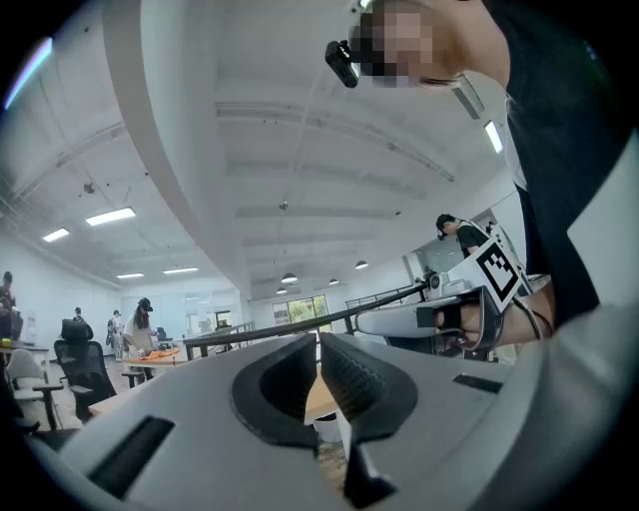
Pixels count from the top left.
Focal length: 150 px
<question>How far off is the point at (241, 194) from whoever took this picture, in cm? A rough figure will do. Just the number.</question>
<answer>305</answer>
